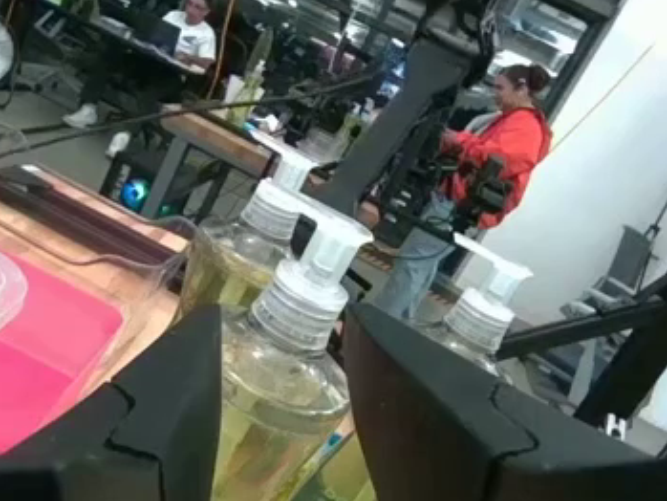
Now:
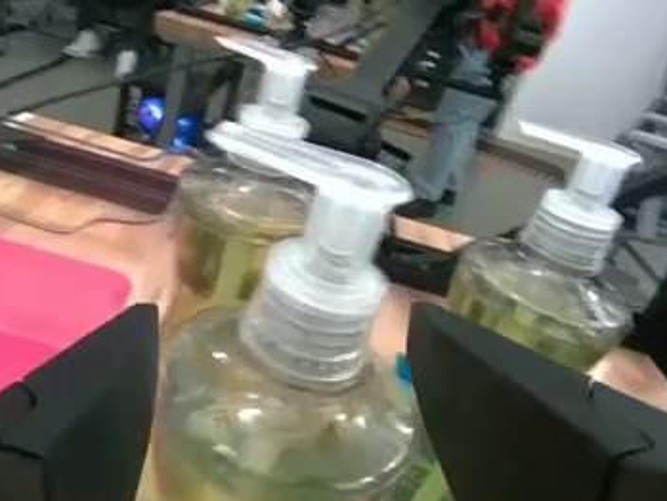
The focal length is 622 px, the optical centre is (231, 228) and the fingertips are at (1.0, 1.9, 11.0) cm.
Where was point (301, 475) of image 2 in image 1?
[278, 399]
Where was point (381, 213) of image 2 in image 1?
[354, 247]
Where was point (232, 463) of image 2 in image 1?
[237, 385]
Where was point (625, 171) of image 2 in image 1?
[522, 283]
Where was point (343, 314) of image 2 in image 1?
[321, 304]
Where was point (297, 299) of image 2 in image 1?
[292, 289]
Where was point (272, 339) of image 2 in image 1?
[272, 314]
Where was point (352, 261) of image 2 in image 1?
[330, 276]
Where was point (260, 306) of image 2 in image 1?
[266, 294]
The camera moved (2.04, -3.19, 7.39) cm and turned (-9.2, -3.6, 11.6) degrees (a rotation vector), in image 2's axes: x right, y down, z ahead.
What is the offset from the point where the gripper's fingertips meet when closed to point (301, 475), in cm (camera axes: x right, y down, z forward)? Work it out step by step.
Match in image 1: (278, 399)
Lens distortion: small
Corrected for the turn = (278, 399) rotated by (9.2, 3.6, -11.6) degrees = (338, 280)
Disparity in y = 280 − 475 = -195 px
Pixels from centre = 280 − 228 = 52 px
Depth = (focal length × move down − pixels from centre × move ahead) / disparity = (622 × (-3.19) − 52 × 7.39) / (-195) = (-1984.18 − 384.28) / (-195) = -2368.46 / (-195) = 12.1 cm
Right of the camera = (x − centre x) × depth / focal length = (301 − 231) × 12.1 / 622 = 1.4 cm
Down from the camera = (y − centre y) × depth / focal length = (475 − 228) × 12.1 / 622 = 4.8 cm
From the fingertips = (right, down, depth) − fingertips = (1.4, 4.8, 12.1) − (1.0, 1.9, 11.0) = (0.4, 2.9, 1.1) cm
Between the fingers? no
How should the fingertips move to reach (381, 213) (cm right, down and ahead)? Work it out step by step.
Match in image 1: (354, 247)
Lens distortion: small
Corrected for the turn = (354, 247) rotated by (9.2, 3.6, -11.6) degrees = (388, 117)
Disparity in y = 117 − 213 = -96 px
Pixels from centre = 117 − 228 = -111 px
Depth = (focal length × move down − pixels from centre × move ahead) / disparity = (622 × (-3.19) − (-111) × 7.39) / (-96) = (-1984.18 − (-820.29)) / (-96) = -1163.89 / (-96) = 12.1 cm
Right of the camera = (x − centre x) × depth / focal length = (381 − 231) × 12.1 / 622 = 2.9 cm
Down from the camera = (y − centre y) × depth / focal length = (213 − 228) × 12.1 / 622 = -0.3 cm
From the fingertips = (right, down, depth) − fingertips = (2.9, -0.3, 12.1) − (1.0, 1.9, 11.0) = (1.9, -2.2, 1.1) cm
Between the fingers? no
